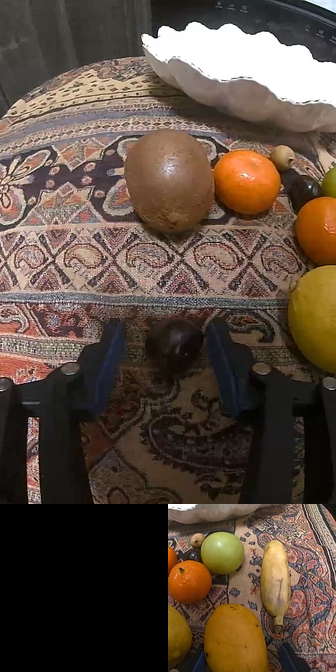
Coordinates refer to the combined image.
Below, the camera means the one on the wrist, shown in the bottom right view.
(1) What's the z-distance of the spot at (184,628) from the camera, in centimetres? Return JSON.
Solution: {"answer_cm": 9.7}
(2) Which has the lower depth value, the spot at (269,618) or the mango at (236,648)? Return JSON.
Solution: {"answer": "mango at (236,648)"}
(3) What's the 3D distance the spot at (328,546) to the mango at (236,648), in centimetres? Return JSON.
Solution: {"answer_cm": 20.1}
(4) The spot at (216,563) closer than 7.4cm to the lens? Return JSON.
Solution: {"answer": false}
